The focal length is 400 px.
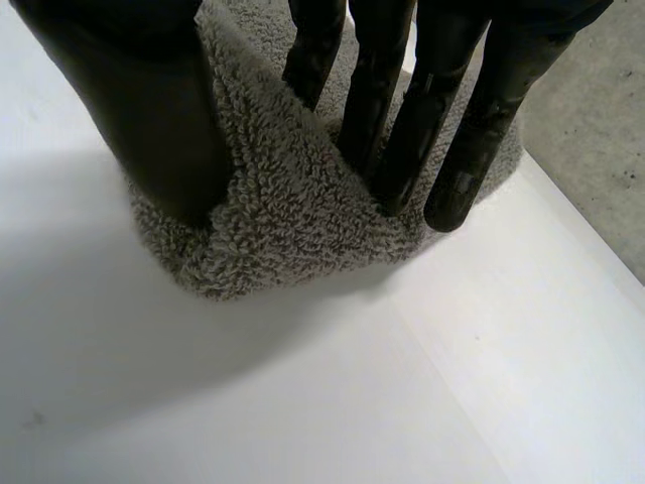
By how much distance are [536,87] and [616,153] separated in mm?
146

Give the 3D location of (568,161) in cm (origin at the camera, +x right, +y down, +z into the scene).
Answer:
(36.8, -11.3, 57.9)

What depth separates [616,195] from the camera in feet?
1.80

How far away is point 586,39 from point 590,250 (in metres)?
0.30

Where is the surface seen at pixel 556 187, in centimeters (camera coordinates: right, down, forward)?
(35.7, -7.7, 59.1)

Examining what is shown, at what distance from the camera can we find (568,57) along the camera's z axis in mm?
560

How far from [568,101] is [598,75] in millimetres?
45

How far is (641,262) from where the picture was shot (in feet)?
1.77

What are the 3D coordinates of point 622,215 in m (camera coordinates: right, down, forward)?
(0.422, -0.033, 0.546)

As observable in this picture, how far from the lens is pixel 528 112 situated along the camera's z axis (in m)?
0.60

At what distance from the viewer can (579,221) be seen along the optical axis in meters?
0.55

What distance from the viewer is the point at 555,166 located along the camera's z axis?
59.0cm

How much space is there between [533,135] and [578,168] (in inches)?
3.19

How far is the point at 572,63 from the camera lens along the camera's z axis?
0.56 metres

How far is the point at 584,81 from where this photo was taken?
1.814 ft

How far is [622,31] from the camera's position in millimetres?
520

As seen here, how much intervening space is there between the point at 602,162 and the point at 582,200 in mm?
57
